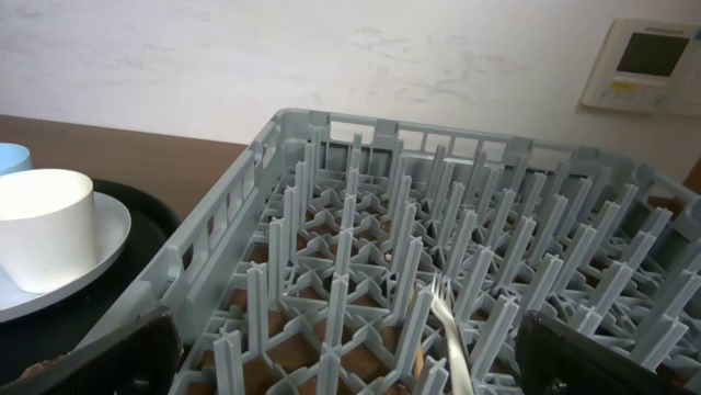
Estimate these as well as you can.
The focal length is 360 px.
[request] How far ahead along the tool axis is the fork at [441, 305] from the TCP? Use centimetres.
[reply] Close to 16.7 centimetres.
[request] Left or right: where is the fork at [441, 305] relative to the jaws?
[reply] That's right.
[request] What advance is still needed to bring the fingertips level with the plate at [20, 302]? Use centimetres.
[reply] Close to 14.6 centimetres.
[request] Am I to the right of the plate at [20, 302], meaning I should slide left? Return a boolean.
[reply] True
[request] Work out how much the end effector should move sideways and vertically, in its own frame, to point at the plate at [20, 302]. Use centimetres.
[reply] It's 26.1 centimetres to the left and 12.2 centimetres down.
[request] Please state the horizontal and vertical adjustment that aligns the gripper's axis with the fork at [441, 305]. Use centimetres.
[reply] To line the gripper up with the fork at [441, 305] in its own frame, it should move 8.0 centimetres to the right and 14.0 centimetres down.
